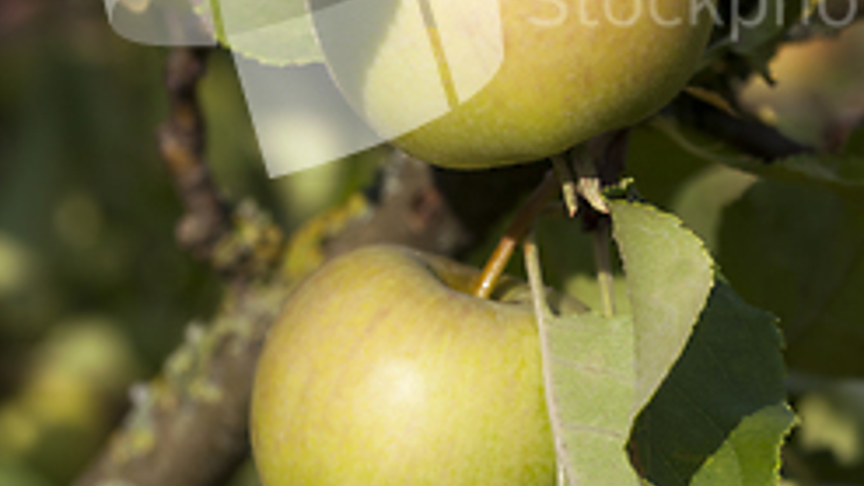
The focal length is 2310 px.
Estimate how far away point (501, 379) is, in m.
0.402
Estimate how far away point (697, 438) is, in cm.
40.3
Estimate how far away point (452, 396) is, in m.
0.399
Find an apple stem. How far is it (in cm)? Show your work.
Pixel: (515, 236)
Edge pixels: (477, 295), (554, 176)
Size in the image = sqrt((554 - 477)^2 + (295 - 176)^2) = 142 px
True size ≈ 2.7 cm
Distance = focal length * true size / size in the image = 2310 * 2.7 / 142 = 43.9 cm
